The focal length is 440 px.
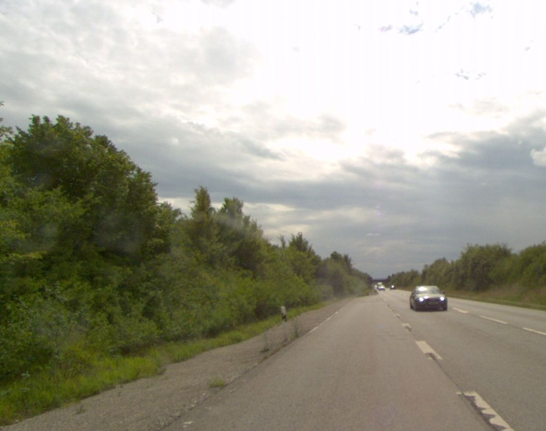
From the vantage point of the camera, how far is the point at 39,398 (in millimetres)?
8163

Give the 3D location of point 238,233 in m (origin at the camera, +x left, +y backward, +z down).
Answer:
(2.07, -33.51, 1.46)

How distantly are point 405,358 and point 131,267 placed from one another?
33.3ft

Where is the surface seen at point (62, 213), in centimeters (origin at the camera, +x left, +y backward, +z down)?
(471, -1216, 8)

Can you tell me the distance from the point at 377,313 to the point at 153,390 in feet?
58.6

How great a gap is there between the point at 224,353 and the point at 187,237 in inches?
477

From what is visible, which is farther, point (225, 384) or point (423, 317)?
point (423, 317)

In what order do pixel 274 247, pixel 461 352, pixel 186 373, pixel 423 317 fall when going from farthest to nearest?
pixel 274 247
pixel 423 317
pixel 186 373
pixel 461 352

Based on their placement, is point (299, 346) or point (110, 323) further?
point (110, 323)

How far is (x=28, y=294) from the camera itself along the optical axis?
1126cm

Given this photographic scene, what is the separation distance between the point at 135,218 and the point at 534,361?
1328 cm

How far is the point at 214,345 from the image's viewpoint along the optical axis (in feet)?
49.1

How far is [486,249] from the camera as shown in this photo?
51.9 m

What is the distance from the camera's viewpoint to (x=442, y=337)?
12.3m

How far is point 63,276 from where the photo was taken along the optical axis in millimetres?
12567

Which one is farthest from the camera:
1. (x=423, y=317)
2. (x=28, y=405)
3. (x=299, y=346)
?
(x=423, y=317)

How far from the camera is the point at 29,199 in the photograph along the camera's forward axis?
40.9ft

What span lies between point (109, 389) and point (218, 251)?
18.5m

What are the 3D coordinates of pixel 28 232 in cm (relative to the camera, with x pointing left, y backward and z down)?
(533, -1191, 53)

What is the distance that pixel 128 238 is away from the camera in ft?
51.4

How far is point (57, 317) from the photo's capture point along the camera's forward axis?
9.59 meters

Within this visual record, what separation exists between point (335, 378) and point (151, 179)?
11.5 meters
